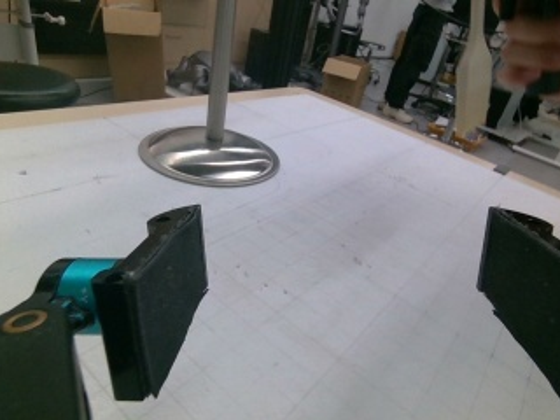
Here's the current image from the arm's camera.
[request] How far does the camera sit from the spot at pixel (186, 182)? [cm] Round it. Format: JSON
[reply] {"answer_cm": 36}
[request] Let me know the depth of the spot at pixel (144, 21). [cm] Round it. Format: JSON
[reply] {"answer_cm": 205}
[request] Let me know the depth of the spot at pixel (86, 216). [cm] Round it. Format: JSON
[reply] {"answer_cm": 29}
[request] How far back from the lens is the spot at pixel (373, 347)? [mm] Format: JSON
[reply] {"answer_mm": 229}
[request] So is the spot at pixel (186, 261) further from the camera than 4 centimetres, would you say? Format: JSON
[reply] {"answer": true}
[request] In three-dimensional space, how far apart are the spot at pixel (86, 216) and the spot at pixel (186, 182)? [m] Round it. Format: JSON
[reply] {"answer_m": 0.09}
